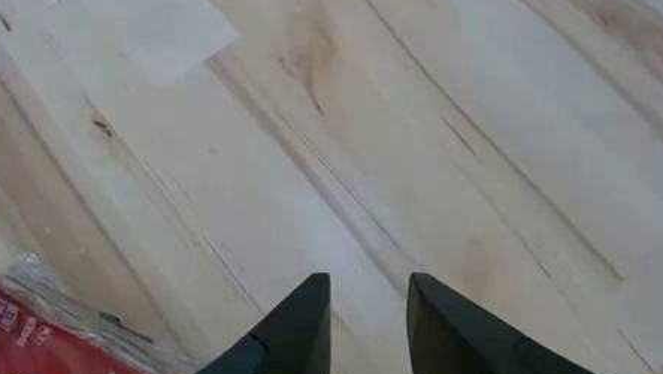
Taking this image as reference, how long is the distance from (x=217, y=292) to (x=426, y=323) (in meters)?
0.116

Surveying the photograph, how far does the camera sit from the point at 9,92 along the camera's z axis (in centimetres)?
21.3

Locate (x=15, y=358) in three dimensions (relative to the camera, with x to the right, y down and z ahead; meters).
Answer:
(-0.111, 0.060, 0.163)

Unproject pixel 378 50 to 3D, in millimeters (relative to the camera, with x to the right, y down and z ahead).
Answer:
(21, -61, 222)

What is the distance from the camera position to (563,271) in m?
0.187

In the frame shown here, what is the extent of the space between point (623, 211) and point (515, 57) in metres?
0.081

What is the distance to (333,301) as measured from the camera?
0.599ft

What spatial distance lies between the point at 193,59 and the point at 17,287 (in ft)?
0.389

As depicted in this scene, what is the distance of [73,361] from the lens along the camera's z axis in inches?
6.40

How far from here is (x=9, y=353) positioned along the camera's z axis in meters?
0.163

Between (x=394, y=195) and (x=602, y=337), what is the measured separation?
0.095 meters

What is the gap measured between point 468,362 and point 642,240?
0.162m

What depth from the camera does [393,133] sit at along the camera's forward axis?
0.207m

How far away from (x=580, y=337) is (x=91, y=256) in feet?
0.628

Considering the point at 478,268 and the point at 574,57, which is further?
the point at 574,57

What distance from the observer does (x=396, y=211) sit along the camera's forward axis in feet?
0.640

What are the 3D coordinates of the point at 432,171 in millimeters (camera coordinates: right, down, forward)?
(42, -6, 201)

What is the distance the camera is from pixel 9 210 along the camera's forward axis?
194 millimetres

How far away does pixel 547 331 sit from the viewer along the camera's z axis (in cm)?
17.9
